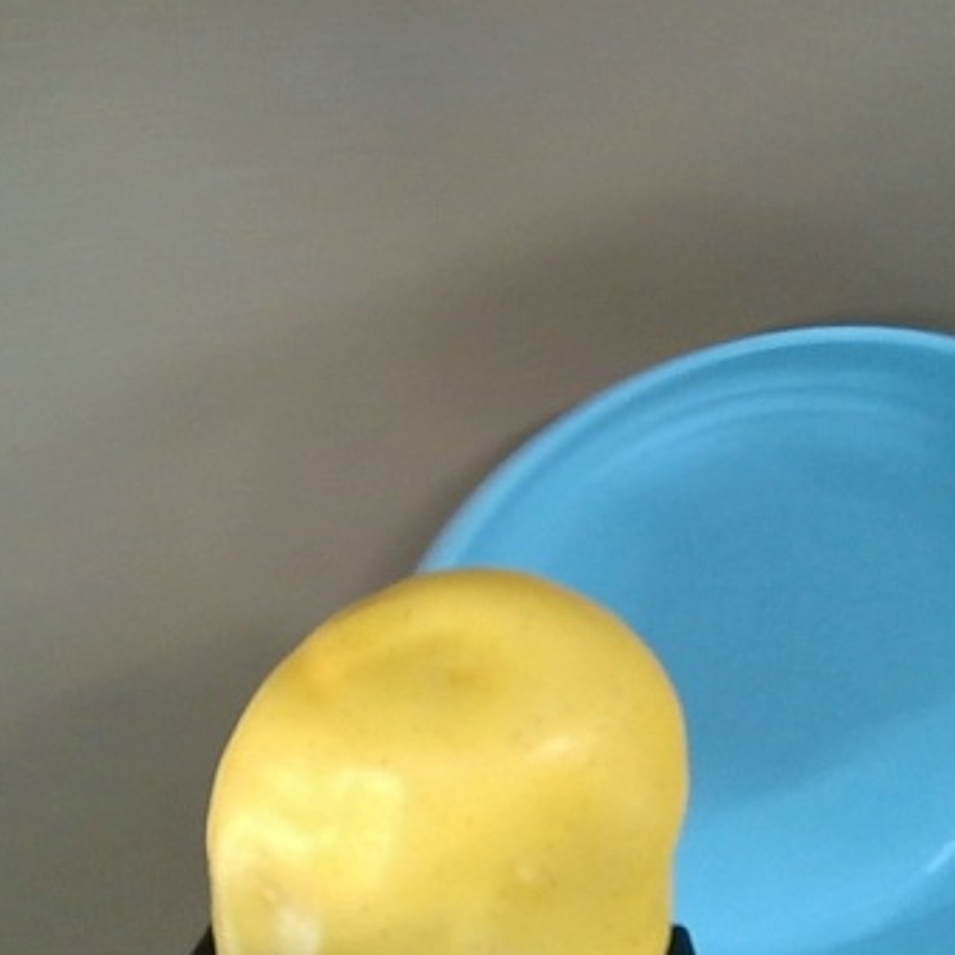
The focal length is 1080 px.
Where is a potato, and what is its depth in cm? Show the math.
Pixel: (448, 805)
Edge pixels: (213, 894), (668, 894)
Size in pixels = 668 - 213 = 455 px
Physical size ~ 5.5 cm
Depth = focal length * physical size / size in pixels = 1080 * 5.5 / 455 = 13.1 cm
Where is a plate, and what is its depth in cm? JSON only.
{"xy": [931, 601], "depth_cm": 25.9}
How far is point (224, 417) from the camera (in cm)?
24.0
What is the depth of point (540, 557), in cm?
24.6
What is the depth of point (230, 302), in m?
0.23
